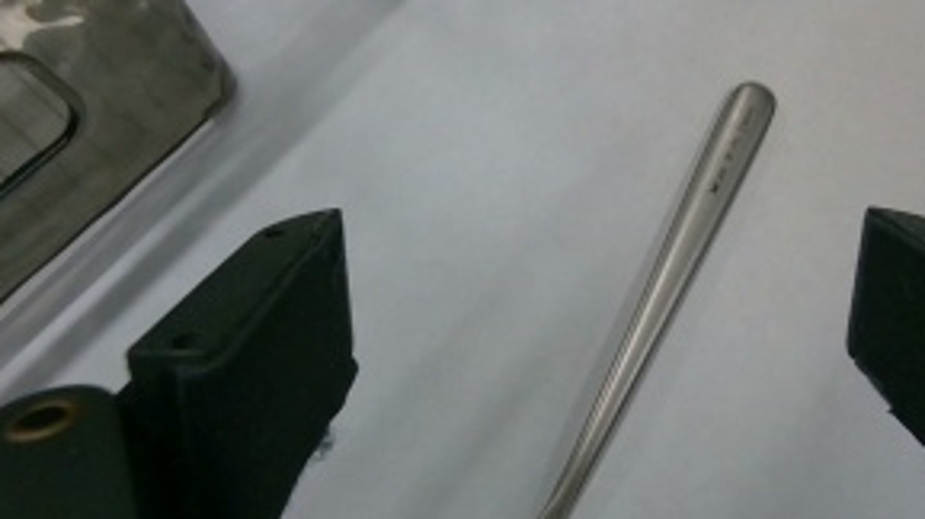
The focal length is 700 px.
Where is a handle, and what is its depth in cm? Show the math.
Location: (747, 110)
Endpoints: (545, 516), (759, 86)
Span in pixels = sqrt((759 - 545)^2 + (516 - 86)^2) = 480 px
Physical span ≈ 12.7 cm
Distance from the camera = focal length * physical span / span in pixels = 700 * 12.7 / 480 = 18.5 cm
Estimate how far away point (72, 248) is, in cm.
17.8
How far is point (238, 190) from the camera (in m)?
0.185
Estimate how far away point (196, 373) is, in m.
0.062
